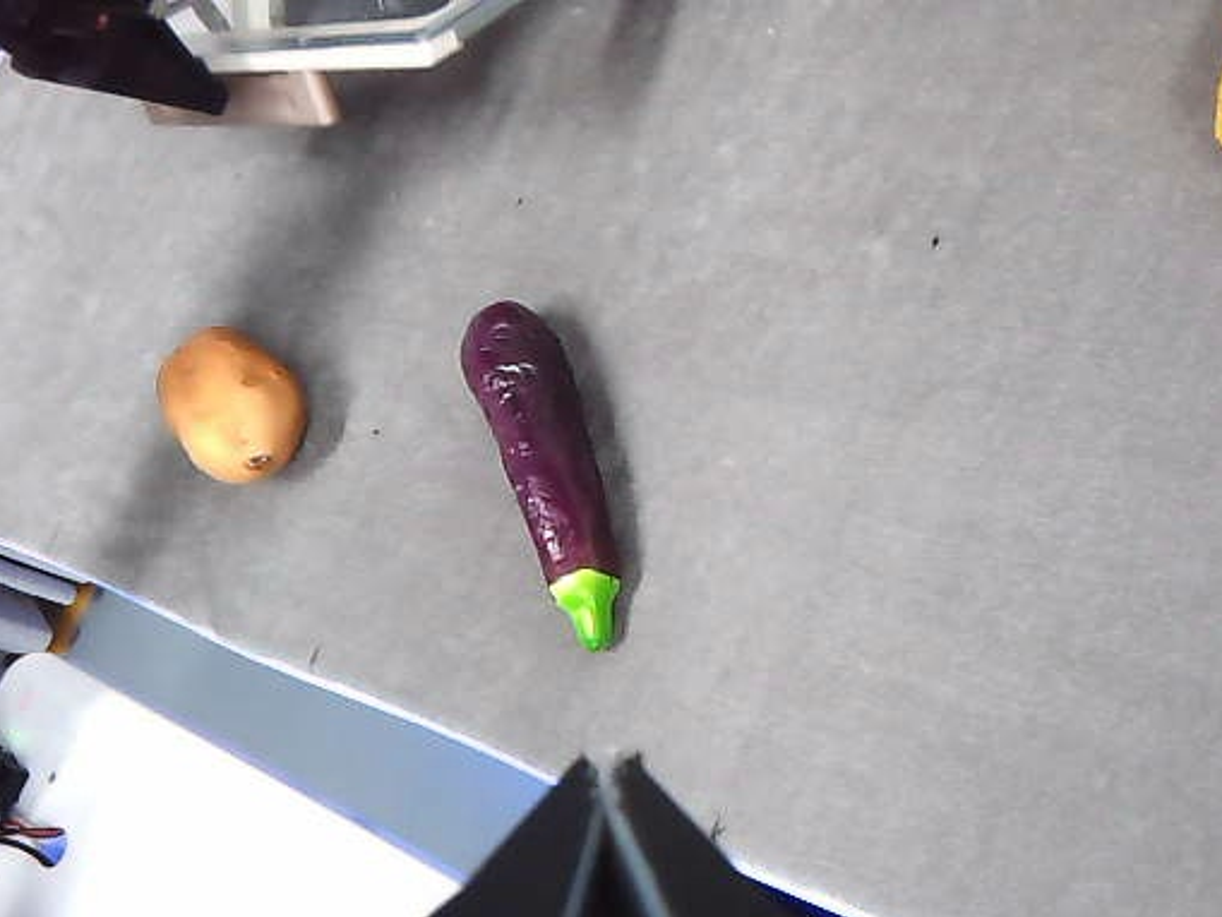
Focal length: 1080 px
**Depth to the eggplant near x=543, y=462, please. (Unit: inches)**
17.6 inches

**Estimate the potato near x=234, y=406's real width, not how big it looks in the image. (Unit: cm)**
6.2 centimeters

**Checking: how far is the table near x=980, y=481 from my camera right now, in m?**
0.396 meters

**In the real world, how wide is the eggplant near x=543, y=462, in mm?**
38 millimeters

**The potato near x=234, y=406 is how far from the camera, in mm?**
515 millimeters

